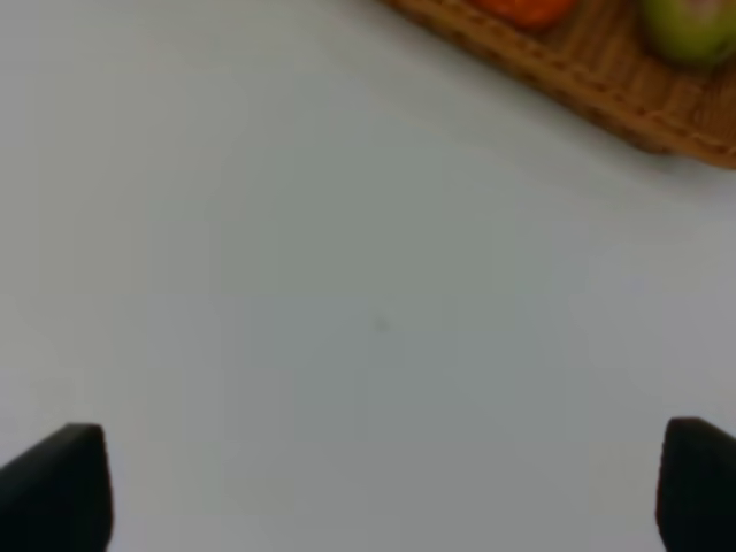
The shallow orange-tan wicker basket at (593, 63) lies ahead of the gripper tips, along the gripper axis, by 39 centimeters.
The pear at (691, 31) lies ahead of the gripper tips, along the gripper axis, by 35 centimeters.
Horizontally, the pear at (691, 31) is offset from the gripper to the right.
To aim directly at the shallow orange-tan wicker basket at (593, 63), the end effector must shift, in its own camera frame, up.
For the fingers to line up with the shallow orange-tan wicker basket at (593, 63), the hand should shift 15 centimeters to the right.
